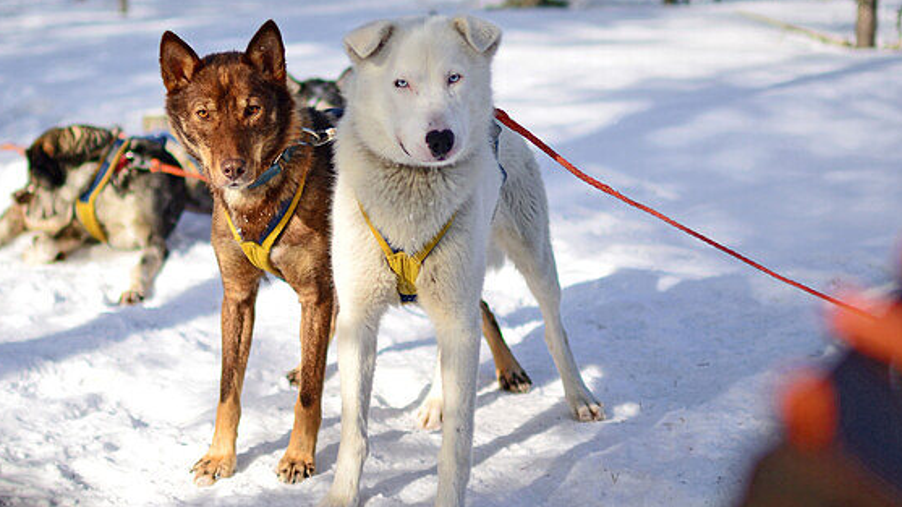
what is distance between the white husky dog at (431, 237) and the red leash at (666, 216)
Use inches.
My estimate is 18.9 inches.
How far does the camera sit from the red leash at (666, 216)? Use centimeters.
I'd estimate 185.6 centimeters.
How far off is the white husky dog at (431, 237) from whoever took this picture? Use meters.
The camera is 2.226 meters from the white husky dog at (431, 237).
